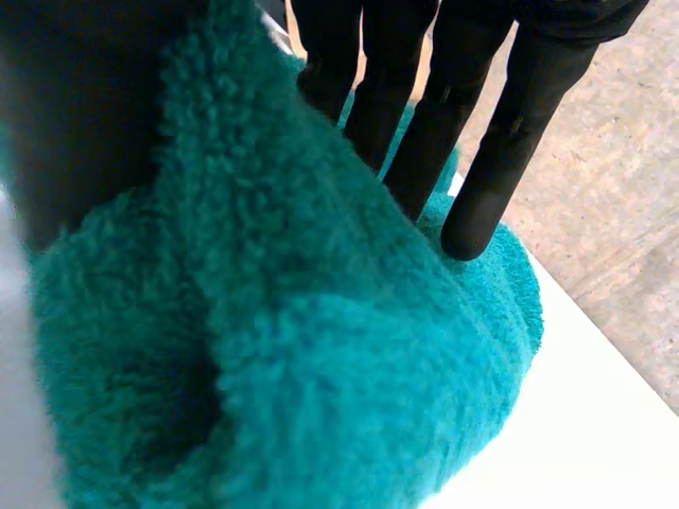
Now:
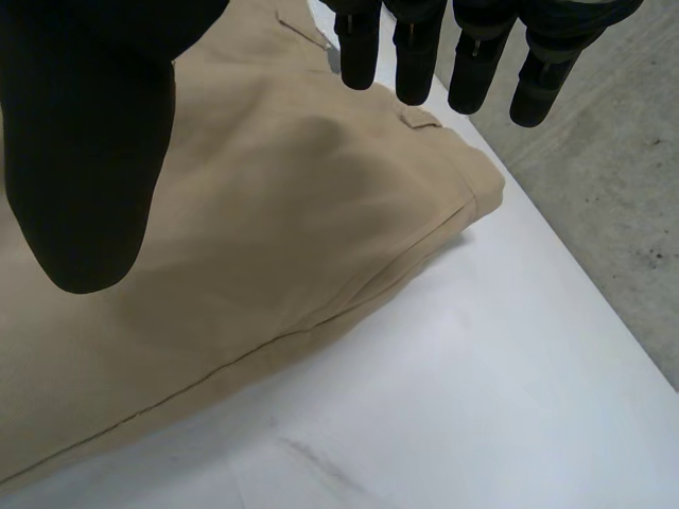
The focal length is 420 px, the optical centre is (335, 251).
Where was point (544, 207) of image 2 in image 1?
[620, 344]
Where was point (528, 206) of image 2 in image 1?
[608, 344]
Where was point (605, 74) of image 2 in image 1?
[674, 216]
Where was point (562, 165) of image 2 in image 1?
[637, 302]
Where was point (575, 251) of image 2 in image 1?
[664, 396]
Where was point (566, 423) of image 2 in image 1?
out of view
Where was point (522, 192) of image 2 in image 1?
[595, 327]
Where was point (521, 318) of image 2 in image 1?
out of view
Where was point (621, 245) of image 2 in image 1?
out of view
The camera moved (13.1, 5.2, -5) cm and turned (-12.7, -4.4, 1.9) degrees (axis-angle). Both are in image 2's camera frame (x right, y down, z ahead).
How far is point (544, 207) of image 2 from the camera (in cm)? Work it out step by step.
Match in image 1: (620, 344)
Lens distortion: small
Without the rotation = (620, 344) rotated by (12.7, 4.4, -1.9) degrees = (664, 242)
Parallax in x = 664 - 544 = 120 px
Pixels from centre = 664 - 335 = 329 px
Depth = (focal length × move right - pixels from centre × move ahead) / parallax = (420 × 13.1 - 329 × (-5)) / 120 = (5502 - (-1645)) / 120 = 7147 / 120 = 59.6 cm
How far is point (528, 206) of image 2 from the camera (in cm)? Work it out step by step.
Match in image 1: (608, 344)
Lens distortion: small
Without the rotation = (608, 344) rotated by (12.7, 4.4, -1.9) degrees = (651, 242)
Parallax in x = 651 - 528 = 123 px
Pixels from centre = 651 - 335 = 316 px
Depth = (focal length × move right - pixels from centre × move ahead) / parallax = (420 × 13.1 - 316 × (-5)) / 123 = (5502 - (-1580)) / 123 = 7082 / 123 = 57.6 cm
